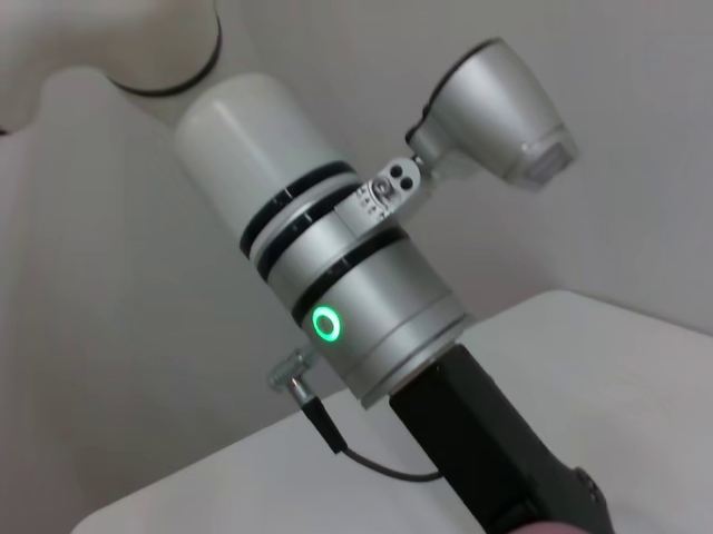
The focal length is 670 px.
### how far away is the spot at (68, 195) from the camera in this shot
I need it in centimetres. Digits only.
94

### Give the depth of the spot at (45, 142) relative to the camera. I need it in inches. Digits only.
36

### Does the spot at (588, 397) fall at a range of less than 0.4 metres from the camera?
No.

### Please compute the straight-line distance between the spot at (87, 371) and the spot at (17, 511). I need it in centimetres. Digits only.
31

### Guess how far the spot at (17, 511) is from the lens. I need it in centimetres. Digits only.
116

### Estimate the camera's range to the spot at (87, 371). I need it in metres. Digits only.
1.07

